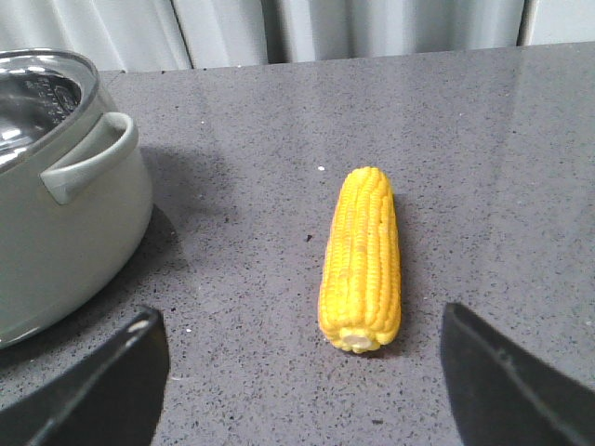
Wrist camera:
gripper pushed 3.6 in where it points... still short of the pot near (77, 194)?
yes

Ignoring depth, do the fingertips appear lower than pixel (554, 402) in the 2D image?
no

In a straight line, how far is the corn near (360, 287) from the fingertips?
around 16.2 cm

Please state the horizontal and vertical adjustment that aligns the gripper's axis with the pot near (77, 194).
left by 14.1 cm, down by 2.1 cm

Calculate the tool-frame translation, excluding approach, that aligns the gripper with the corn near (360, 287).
right by 3.7 cm, down by 6.8 cm

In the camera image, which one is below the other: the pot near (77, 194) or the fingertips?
the fingertips

